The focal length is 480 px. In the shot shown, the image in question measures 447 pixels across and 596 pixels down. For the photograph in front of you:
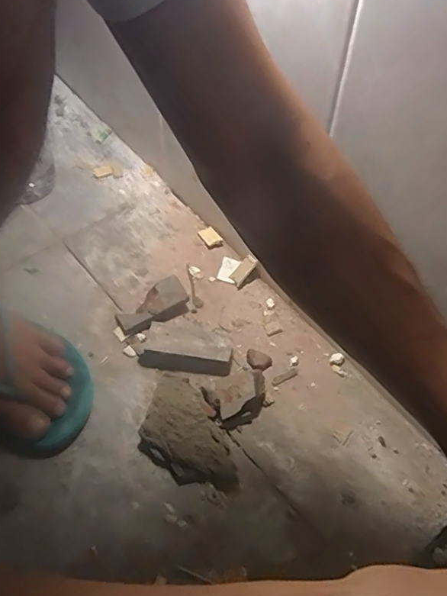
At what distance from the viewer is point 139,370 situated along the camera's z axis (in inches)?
19.36

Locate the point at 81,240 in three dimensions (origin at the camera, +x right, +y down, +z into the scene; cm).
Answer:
(-17.9, -7.2, 60.4)

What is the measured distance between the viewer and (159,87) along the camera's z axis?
27.2 cm

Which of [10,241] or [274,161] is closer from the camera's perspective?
[274,161]

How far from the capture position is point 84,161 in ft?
2.25

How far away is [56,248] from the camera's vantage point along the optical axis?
0.59m

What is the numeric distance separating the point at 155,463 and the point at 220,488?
0.06m

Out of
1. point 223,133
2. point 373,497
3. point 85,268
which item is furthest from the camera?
point 85,268

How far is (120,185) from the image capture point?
663 mm

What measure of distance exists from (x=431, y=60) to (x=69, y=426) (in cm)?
39.2

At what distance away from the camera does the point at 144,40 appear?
256 millimetres

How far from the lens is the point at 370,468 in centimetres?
44.0

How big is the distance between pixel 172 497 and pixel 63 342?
0.627 feet

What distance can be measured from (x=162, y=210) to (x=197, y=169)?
34.4cm

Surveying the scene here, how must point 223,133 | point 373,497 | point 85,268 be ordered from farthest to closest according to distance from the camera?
point 85,268 → point 373,497 → point 223,133

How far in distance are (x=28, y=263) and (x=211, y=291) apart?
0.22m

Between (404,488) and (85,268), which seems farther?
(85,268)

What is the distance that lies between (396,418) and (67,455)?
0.32m

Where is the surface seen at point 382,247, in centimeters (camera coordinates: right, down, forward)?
(9.0, -2.8, 28.1)

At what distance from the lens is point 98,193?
658 millimetres

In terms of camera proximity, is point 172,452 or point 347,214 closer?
point 347,214

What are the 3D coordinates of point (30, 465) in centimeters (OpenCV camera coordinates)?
(-17.7, 15.2, 42.3)

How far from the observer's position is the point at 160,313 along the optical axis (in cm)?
51.5
